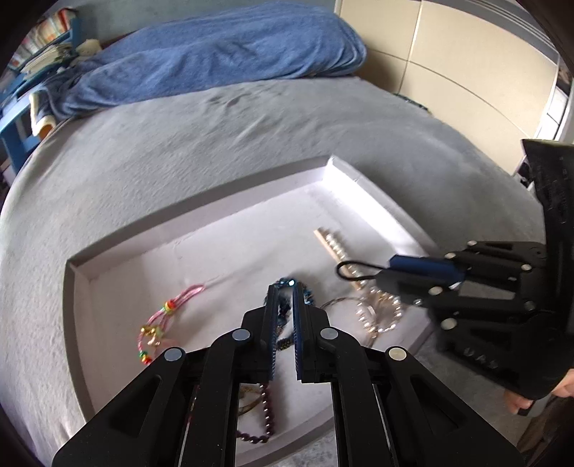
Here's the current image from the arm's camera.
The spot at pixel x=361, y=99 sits 549 millimetres from the camera.
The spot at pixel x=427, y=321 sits 154 millimetres from the camera.
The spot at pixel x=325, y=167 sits 232 millimetres from the camera.
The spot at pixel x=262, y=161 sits 279 millimetres from the camera.
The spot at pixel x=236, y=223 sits 200 millimetres from the camera.
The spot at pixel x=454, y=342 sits 67 millimetres from the camera.
